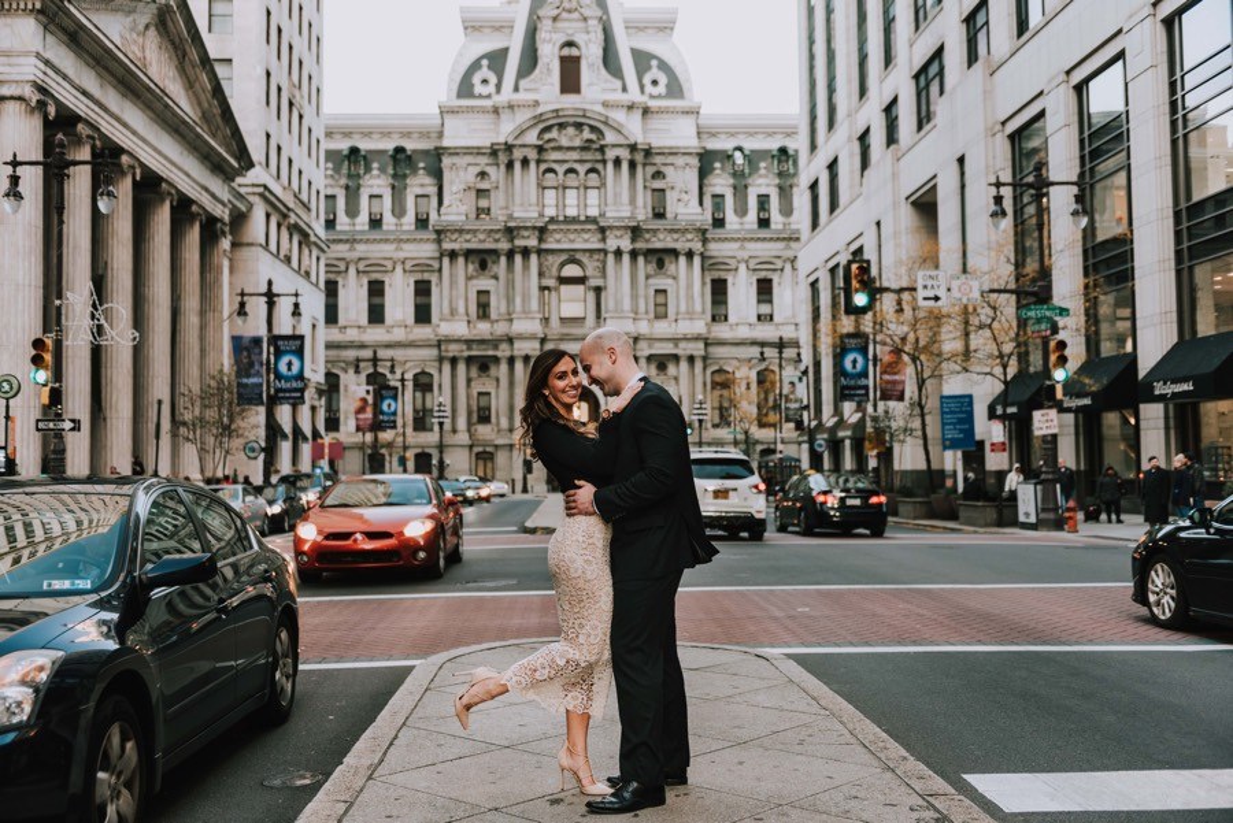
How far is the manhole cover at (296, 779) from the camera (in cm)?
635.2
